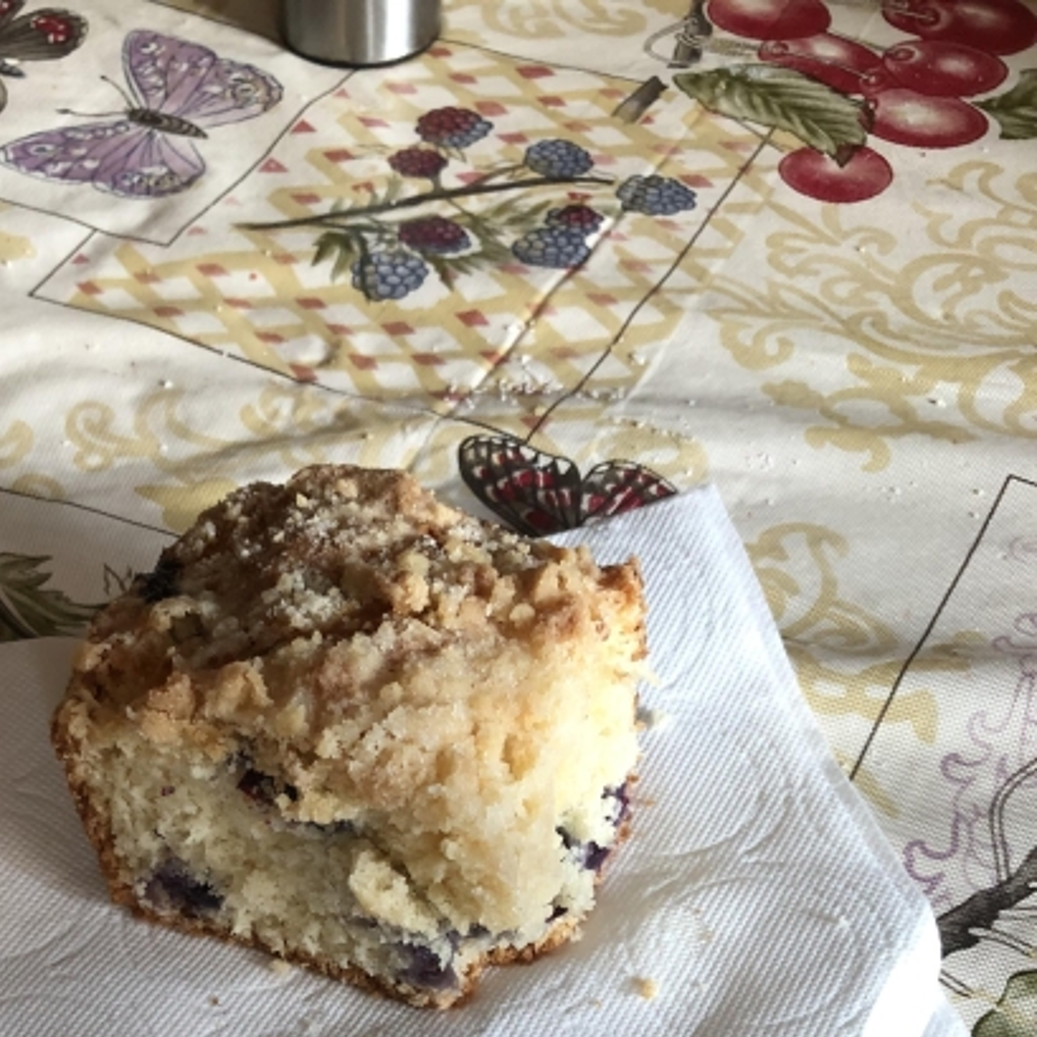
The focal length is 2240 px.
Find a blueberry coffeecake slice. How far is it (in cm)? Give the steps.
Pixel: (358, 731)
Edge pixels: (54, 721), (632, 746)
Span in the image = sqrt((632 - 54)^2 + (746 - 721)^2) = 579 px
Actual span ≈ 8.5 cm
Depth = focal length * actual span / span in the image = 2240 * 8.5 / 579 = 32.9 cm
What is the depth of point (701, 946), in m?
0.335
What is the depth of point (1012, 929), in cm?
34.9
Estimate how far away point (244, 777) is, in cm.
32.8
